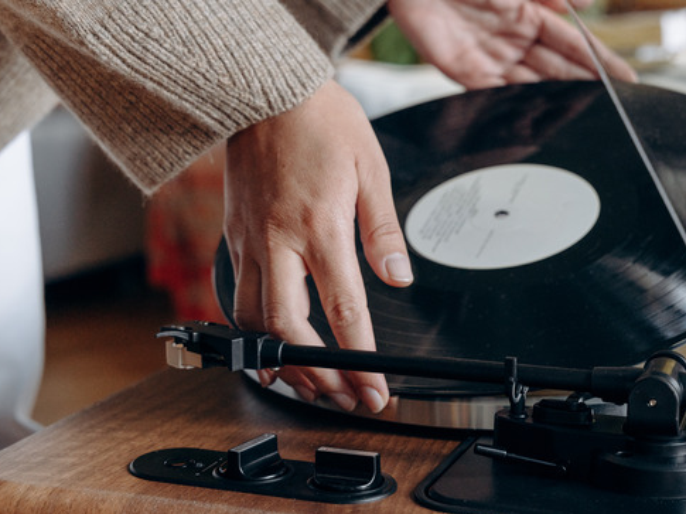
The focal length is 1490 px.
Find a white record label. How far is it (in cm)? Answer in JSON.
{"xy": [502, 217], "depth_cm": 75.4}
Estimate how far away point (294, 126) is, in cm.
67.9
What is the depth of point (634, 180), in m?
0.762
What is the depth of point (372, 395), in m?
0.654
